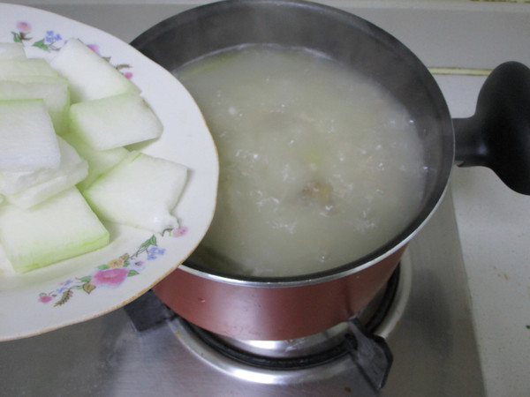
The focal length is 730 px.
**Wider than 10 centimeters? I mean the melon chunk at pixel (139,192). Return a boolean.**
False

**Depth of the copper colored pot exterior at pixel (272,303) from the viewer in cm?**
The copper colored pot exterior at pixel (272,303) lies at roughly 46.7 centimeters from the camera.

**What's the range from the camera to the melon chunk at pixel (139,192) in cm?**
The camera depth at the melon chunk at pixel (139,192) is 43.2 centimeters.

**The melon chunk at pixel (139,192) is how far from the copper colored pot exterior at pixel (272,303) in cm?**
A straight line from the copper colored pot exterior at pixel (272,303) to the melon chunk at pixel (139,192) would be 11.2 centimeters long.

